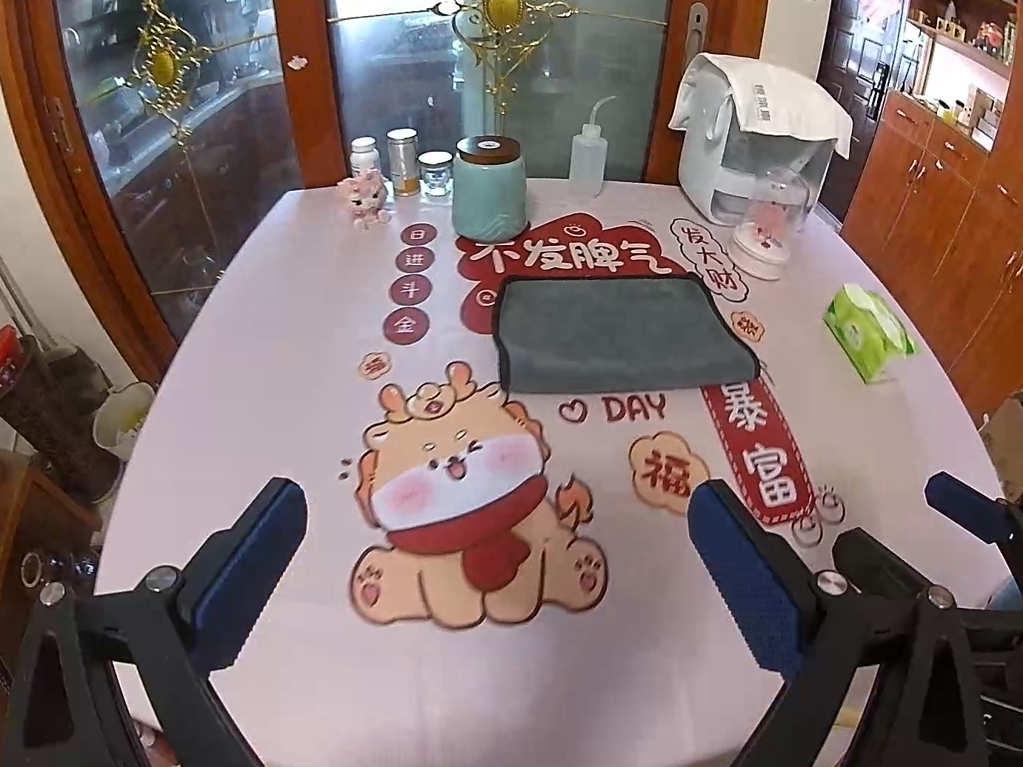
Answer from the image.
- Work out which of the grey towel and the teal jar is closer to the camera.
- The grey towel is closer to the camera.
- Looking at the picture, what's the actual width of the teal jar (meters)?
- 0.102m, roughly.
- For the green tissue pack and the white appliance, whose distance to the camera is larger?
- It's the white appliance.
- Which would the camera see as farther away: the pink table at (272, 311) or the squeeze bottle?
- It's the squeeze bottle.
